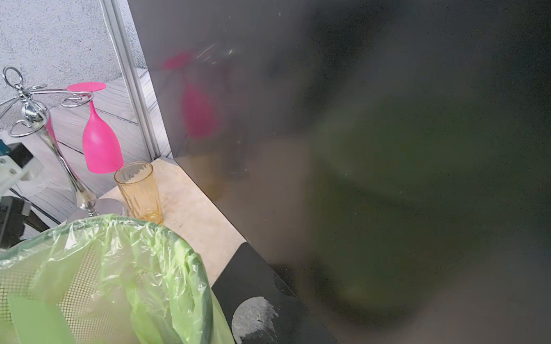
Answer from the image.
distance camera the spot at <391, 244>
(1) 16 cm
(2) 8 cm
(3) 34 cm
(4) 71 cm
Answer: 1
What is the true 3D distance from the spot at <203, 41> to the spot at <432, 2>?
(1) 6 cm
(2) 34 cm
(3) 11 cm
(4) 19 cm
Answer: 4
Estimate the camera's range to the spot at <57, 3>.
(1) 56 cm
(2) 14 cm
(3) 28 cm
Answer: 1
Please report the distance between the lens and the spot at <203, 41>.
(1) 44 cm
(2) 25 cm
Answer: 2
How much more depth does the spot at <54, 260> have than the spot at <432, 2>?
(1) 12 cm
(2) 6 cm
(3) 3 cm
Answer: 1
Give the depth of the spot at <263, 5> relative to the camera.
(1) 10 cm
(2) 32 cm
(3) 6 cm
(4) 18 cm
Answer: 4
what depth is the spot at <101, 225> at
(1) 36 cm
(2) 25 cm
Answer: 2
